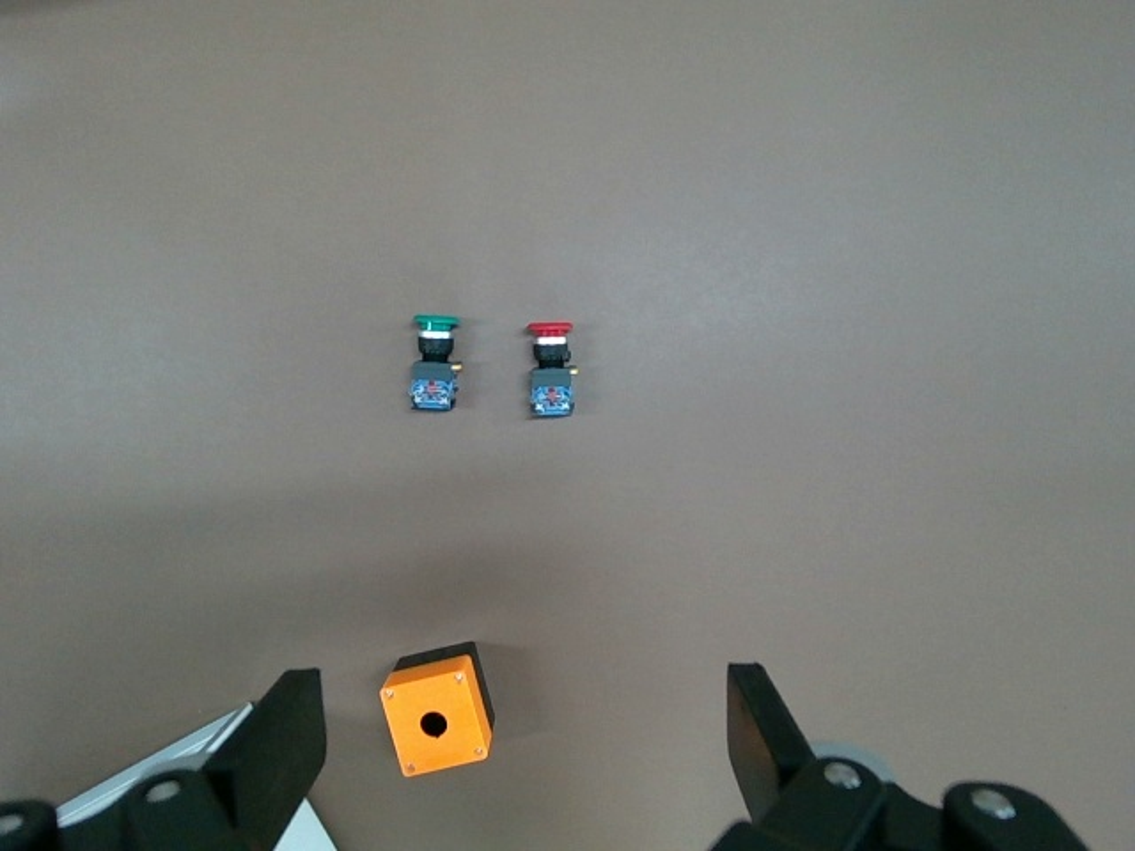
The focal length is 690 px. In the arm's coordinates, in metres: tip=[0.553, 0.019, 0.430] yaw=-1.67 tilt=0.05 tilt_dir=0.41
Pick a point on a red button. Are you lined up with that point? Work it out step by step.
Red button: pixel (552, 371)
Going straight down, the gripper lands at: (568, 462)
Gap right in the image ≈ -0.012 m
Gap up in the image ≈ 0.078 m
Image right, in the arm's axes = (cos(yaw), sin(yaw)) = (cos(-1.67), sin(-1.67)) = (-0.099, -0.995)
Image up, in the arm's axes = (-sin(yaw), cos(yaw)) = (0.995, -0.099)
Move = gap right × image right + gap up × image up = -0.012 × (-0.099, -0.995) + 0.078 × (0.995, -0.099) = (0.079, 0.004) m
Goal = tip + move = (0.553, 0.019) + (0.079, 0.004) = (0.632, 0.023) m
Length of the move = √(0.079² + 0.004²) = 0.079 m
Lined up (within 0.02 m)? 0.079 ≥ 0.02, so no
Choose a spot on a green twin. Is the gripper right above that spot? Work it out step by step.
Green twin: pixel (435, 367)
Going straight down, the gripper lands at: (568, 462)
Gap right in the image ≈ -0.108 m
Gap up in the image ≈ 0.083 m
Image right, in the arm's axes = (cos(yaw), sin(yaw)) = (cos(-1.67), sin(-1.67)) = (-0.099, -0.995)
Image up, in the arm's axes = (-sin(yaw), cos(yaw)) = (0.995, -0.099)
Move = gap right × image right + gap up × image up = -0.108 × (-0.099, -0.995) + 0.083 × (0.995, -0.099) = (0.093, 0.099) m
Goal = tip + move = (0.553, 0.019) + (0.093, 0.099) = (0.646, 0.118) m
Length of the move = √(0.093² + 0.099²) = 0.136 m
Lined up (within 0.02 m)? 0.136 ≥ 0.02, so no
